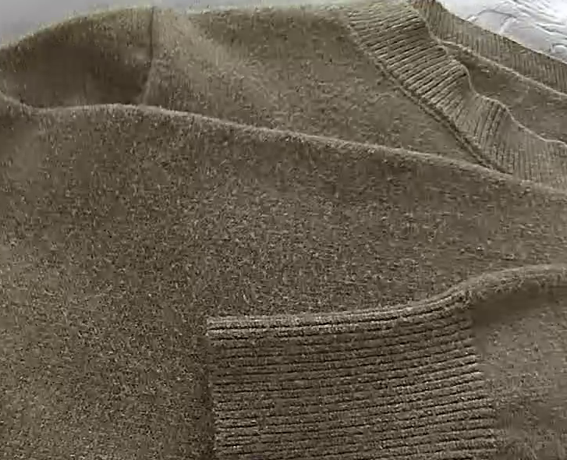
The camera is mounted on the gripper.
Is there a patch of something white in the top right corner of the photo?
Yes, there is a patch of something white in the top right corner.

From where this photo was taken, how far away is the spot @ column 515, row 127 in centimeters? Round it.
18

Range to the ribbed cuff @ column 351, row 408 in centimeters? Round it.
11

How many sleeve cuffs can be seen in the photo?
One sleeve cuff can be seen.

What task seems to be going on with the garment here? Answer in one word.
Folding

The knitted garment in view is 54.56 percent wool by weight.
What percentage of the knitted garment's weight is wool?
Wool makes up 54.56 percent of the garment's weight.

